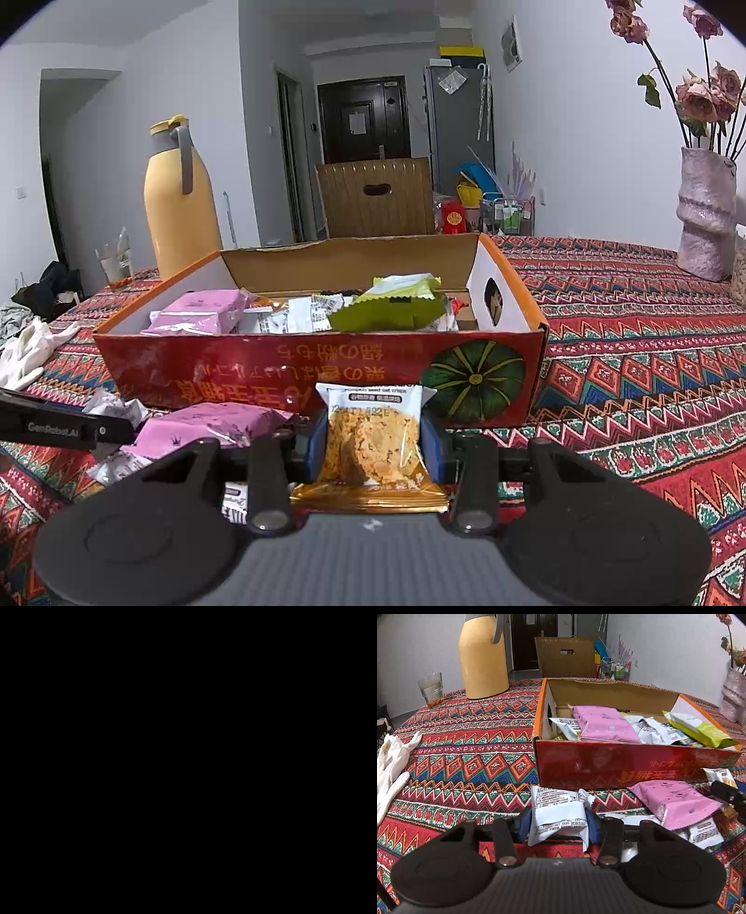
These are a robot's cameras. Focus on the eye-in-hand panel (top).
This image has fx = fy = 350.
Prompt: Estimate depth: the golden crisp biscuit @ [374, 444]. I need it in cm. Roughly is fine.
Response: Close to 13 centimetres.

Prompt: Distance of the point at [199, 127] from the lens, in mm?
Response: The depth is 2252 millimetres.

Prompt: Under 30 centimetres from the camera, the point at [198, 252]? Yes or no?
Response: no

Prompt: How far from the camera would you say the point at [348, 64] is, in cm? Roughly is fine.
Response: Roughly 362 centimetres.

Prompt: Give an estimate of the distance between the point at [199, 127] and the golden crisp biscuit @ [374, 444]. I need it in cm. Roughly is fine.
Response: It comes to 314 centimetres.

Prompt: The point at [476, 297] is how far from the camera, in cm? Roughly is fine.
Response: The camera is 34 centimetres from the point at [476, 297].

